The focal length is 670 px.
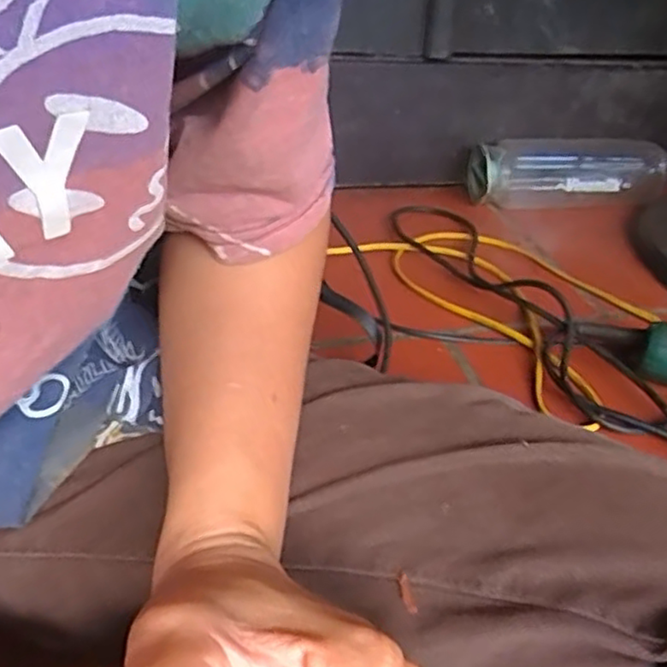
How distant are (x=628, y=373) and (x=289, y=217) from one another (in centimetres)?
39.1

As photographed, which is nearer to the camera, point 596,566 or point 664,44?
point 596,566

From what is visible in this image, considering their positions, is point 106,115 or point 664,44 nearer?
point 106,115

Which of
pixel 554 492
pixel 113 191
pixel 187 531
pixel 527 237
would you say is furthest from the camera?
pixel 527 237

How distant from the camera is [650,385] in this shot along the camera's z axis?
21.49 inches

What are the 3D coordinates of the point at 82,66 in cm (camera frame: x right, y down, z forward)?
(-6.4, -6.8, 17.3)

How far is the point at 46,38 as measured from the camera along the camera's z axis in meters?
0.164

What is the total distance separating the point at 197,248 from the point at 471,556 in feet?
0.559

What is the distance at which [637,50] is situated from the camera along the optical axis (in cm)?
87.4

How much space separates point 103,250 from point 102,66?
0.064 m

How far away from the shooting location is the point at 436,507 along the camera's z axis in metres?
0.271

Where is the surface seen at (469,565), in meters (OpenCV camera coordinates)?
(0.053, 0.090, 0.255)

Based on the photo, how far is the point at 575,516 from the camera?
26.3 cm

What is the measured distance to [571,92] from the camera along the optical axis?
0.911m

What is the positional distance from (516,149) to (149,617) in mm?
805

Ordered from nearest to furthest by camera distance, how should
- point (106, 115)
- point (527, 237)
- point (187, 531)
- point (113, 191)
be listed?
point (106, 115) < point (113, 191) < point (187, 531) < point (527, 237)

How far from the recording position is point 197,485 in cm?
23.6

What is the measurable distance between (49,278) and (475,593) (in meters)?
0.188

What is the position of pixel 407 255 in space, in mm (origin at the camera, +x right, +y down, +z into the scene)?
(84, -88, 755)

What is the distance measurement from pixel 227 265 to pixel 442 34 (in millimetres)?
664

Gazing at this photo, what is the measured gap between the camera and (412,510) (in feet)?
0.891

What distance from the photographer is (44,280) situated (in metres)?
0.210

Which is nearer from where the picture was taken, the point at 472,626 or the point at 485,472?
the point at 472,626
